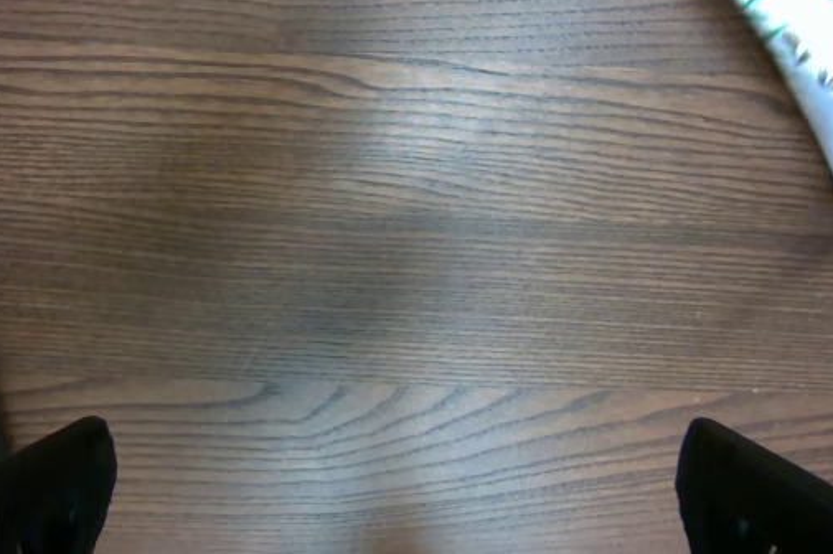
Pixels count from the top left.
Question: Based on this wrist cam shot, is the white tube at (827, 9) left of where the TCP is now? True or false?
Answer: False

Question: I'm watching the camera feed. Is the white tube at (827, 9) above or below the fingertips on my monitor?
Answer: Above

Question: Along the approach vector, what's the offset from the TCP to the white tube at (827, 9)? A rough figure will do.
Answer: 7 inches

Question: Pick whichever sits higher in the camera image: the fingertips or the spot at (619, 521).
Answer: The fingertips

